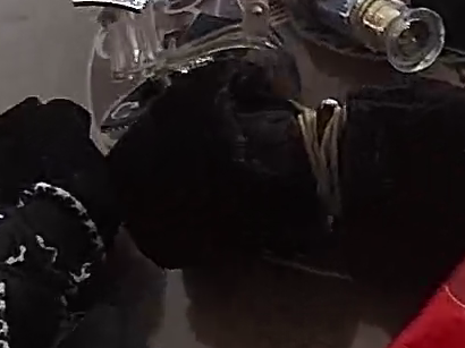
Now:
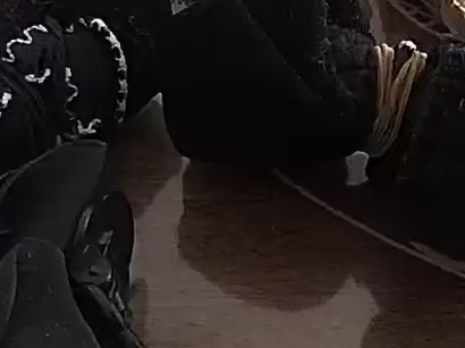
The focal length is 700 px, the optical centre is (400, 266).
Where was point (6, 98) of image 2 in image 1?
[1, 287]
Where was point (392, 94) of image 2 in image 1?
[323, 159]
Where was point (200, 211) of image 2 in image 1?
[207, 305]
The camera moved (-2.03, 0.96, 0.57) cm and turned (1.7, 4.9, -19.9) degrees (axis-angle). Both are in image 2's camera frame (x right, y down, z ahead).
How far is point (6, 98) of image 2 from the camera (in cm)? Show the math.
Match in image 1: (1, 287)
Lens distortion: too large to triangulate
Depth ≈ 12.9 cm
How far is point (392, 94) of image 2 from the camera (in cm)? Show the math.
Match in image 1: (323, 159)
Lens distortion: small
Without the rotation = (323, 159) rotated by (-1.7, -4.9, 19.9) degrees = (301, 148)
Disparity in x = 301 - 392 = -91 px
Pixels from centre = 301 - 400 = -99 px
Depth = (focal length × move right - pixels from centre × move ahead) / disparity = (700 × (-2.03) - (-99) × 0.57) / (-91) = (-1421 - (-56.43)) / (-91) = -1364.57 / (-91) = 15.0 cm
